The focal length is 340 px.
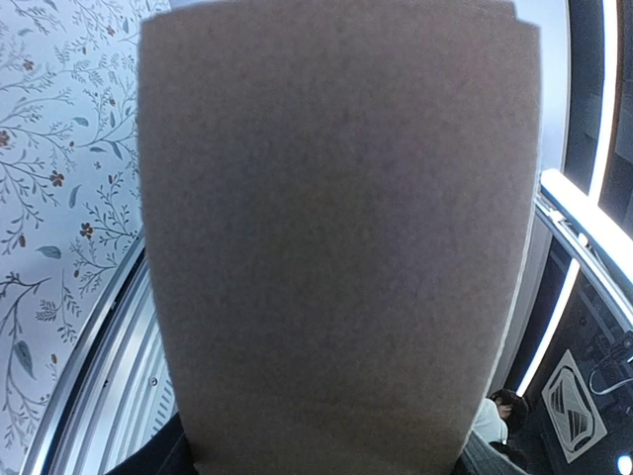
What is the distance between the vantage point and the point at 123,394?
288 millimetres

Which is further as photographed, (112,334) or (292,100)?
(112,334)

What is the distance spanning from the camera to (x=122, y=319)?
1.068 feet

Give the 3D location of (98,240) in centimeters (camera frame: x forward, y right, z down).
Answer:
(31.4, -23.2, 0.9)

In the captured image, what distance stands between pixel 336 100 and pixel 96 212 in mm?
363

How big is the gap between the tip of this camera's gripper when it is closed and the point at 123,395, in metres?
0.304

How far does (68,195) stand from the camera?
0.278 meters

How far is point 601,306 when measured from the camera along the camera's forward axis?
2192mm

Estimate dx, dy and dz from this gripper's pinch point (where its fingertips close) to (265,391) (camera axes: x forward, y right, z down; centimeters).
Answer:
(-3.7, -0.9, -2.4)

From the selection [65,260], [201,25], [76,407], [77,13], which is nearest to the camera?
[201,25]

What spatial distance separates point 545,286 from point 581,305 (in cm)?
49.2

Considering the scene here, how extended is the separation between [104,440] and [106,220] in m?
0.236

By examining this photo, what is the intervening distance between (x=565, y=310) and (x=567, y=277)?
431mm

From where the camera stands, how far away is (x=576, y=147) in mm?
2022

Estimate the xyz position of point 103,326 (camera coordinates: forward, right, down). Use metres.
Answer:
(0.294, -0.217, 0.097)

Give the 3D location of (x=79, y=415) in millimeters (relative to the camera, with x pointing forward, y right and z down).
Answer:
(225, -213, 166)

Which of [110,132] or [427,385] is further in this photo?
[110,132]

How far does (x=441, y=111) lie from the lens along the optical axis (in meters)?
0.044

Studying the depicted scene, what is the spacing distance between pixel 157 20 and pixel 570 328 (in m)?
3.783

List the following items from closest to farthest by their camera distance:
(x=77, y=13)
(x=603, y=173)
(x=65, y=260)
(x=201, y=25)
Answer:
(x=201, y=25) → (x=65, y=260) → (x=77, y=13) → (x=603, y=173)

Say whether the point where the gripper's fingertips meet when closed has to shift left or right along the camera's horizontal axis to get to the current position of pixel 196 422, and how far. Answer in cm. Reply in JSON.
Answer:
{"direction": "left", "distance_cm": 2.4}

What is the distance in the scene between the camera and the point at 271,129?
47 millimetres

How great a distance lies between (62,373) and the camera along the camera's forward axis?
0.732ft

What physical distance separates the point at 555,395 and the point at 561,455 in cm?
67.2

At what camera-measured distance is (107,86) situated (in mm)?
353

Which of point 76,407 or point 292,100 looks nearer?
point 292,100

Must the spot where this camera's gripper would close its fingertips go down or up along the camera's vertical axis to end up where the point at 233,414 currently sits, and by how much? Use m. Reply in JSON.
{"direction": "up", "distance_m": 0.017}
